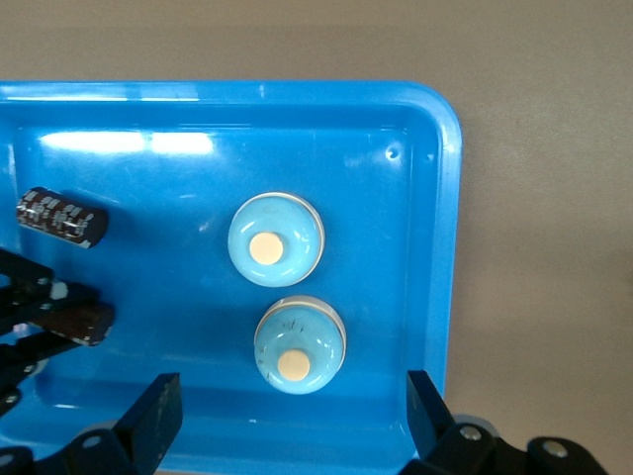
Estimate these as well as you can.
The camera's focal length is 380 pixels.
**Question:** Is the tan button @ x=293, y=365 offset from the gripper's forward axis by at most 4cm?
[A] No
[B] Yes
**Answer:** [B]

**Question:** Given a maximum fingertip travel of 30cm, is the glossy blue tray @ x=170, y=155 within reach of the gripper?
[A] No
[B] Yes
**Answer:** [B]

